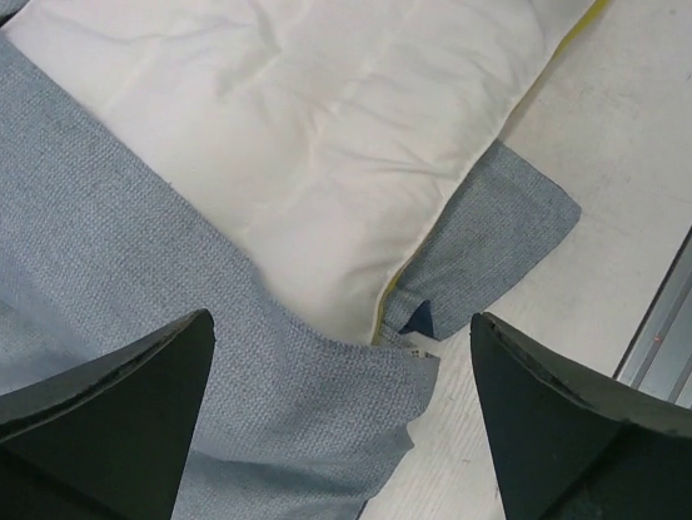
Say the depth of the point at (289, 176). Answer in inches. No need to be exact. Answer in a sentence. From the viewpoint of this photo, the point at (289, 176) is 12 inches away.
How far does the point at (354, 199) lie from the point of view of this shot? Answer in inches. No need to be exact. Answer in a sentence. The range from the camera to the point at (354, 199) is 12 inches.
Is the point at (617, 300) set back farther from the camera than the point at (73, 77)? yep
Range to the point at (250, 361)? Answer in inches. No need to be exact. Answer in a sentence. Looking through the camera, the point at (250, 361) is about 11 inches away.
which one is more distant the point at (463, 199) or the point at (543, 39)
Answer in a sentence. In this photo, of the point at (463, 199) and the point at (543, 39), the more distant one is the point at (463, 199).
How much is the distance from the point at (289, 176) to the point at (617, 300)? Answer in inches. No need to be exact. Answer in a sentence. The vector from the point at (289, 176) to the point at (617, 300) has a length of 11 inches.
